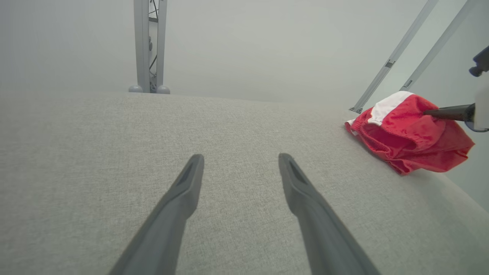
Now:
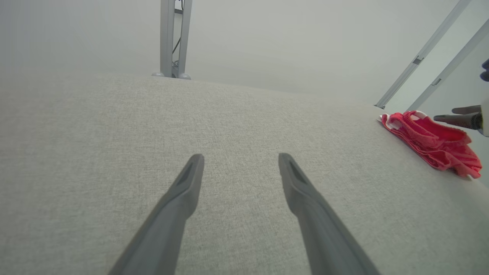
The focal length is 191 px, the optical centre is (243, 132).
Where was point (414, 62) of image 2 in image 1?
[386, 66]
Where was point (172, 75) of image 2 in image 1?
[151, 86]
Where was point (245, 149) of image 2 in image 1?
[211, 164]
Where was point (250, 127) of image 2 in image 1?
[219, 141]
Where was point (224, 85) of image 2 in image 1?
[197, 98]
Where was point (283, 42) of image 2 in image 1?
[260, 52]
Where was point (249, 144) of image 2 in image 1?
[216, 159]
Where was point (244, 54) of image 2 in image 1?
[222, 64]
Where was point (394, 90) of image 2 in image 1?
[369, 93]
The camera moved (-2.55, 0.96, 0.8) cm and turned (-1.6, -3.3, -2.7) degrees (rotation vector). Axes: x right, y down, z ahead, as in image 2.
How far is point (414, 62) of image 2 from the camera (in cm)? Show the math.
Match in image 1: (386, 66)
Lens distortion: too large to triangulate
Depth ≈ 79.2 cm
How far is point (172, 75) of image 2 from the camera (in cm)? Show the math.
Match in image 1: (151, 86)
Lens distortion: small
Without the rotation = (151, 86) rotated by (1.6, 3.3, 2.7) degrees = (166, 78)
Shift in x = 166 - 172 = -6 px, too small to triangulate
Depth ≈ 58.7 cm
